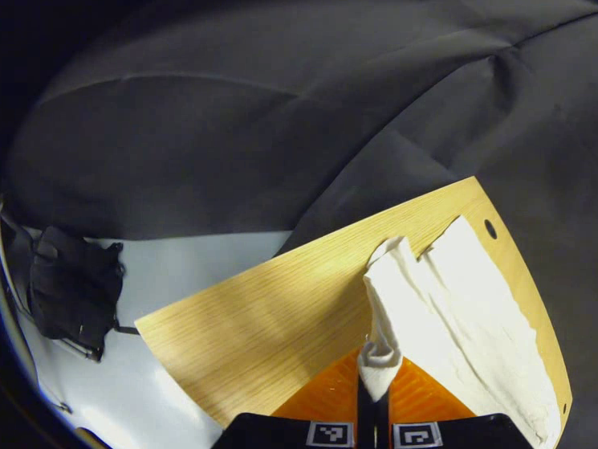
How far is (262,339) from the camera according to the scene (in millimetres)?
196

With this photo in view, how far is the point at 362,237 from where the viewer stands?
297 millimetres

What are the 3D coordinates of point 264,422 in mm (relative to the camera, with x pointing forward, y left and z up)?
(61, 18, -72)

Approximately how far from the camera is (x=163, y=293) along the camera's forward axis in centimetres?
82.1

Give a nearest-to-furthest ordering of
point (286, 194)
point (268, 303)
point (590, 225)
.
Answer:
point (268, 303) → point (590, 225) → point (286, 194)

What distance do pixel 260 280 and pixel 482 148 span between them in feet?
2.27

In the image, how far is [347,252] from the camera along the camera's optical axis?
0.28 metres

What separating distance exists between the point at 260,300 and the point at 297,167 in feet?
1.93

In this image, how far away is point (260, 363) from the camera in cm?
18.4

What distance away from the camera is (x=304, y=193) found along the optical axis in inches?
35.07

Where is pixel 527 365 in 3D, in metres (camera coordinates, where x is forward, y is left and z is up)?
(0.309, -0.479, -0.357)

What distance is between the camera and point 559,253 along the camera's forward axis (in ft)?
1.41

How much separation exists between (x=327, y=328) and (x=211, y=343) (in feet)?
0.36

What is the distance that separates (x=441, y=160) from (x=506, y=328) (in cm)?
55.0

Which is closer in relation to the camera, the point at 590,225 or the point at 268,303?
the point at 268,303

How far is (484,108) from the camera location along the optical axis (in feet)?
1.58

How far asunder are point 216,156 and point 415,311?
0.57 metres

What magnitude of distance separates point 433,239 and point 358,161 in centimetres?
44.0

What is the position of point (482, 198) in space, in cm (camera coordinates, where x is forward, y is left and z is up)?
(56.4, -48.6, 9.3)

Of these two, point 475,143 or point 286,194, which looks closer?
point 475,143

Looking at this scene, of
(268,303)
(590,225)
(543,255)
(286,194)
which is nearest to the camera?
(268,303)

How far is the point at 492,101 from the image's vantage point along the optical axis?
459 mm

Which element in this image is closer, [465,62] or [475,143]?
[465,62]
